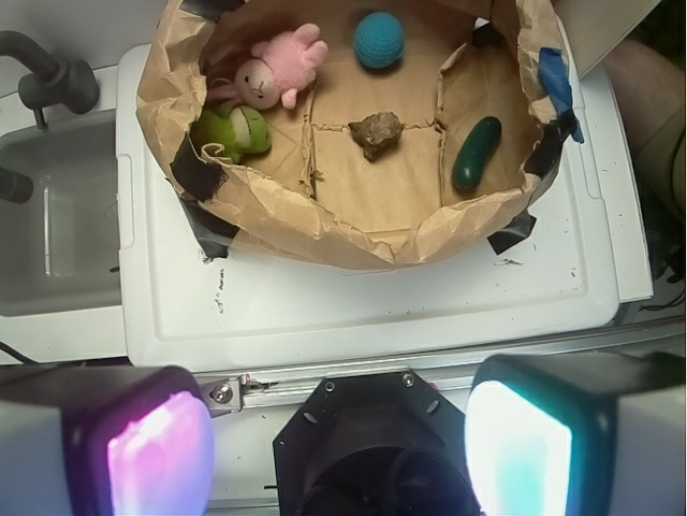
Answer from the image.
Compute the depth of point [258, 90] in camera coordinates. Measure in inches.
I'd estimate 11 inches.

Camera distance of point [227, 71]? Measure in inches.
12 inches from the camera.

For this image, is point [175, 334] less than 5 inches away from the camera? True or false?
False

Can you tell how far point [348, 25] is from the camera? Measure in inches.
It's 12 inches away.

